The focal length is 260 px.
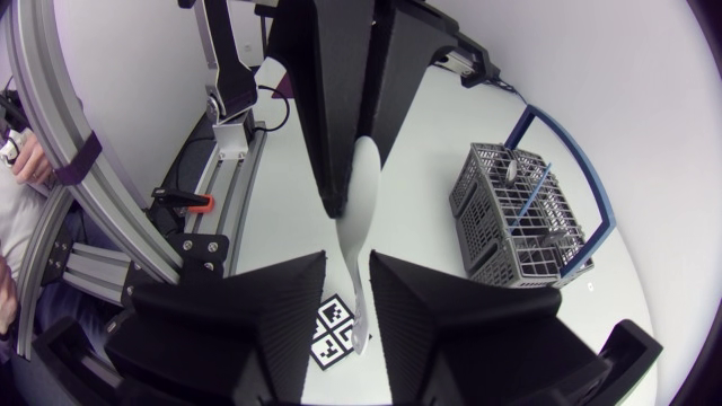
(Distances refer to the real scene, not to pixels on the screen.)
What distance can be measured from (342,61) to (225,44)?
1.196ft

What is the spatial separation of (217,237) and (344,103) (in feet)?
0.972

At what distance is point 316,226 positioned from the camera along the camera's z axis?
0.377 metres

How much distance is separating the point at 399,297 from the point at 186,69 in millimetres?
2172

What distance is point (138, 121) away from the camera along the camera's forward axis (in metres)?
1.117

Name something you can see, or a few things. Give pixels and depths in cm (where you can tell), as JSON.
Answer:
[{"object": "blue handle", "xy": [533, 192]}, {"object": "white spoon", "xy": [363, 197], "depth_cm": 8.0}]

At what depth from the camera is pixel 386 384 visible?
0.232 metres

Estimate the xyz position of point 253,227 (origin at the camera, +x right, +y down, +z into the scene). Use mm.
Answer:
(-148, 57, 368)

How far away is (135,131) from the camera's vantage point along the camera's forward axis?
110.8cm

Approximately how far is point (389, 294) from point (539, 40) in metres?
1.067

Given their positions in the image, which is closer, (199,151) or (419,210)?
(419,210)

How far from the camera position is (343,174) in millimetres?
79

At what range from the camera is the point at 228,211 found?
336mm

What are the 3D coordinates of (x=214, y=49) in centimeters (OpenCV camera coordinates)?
(-20.7, -21.5, 30.9)

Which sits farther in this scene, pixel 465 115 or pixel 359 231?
pixel 465 115

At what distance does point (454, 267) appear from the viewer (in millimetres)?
340

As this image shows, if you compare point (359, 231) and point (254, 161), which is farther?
point (254, 161)

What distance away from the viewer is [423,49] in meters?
0.081
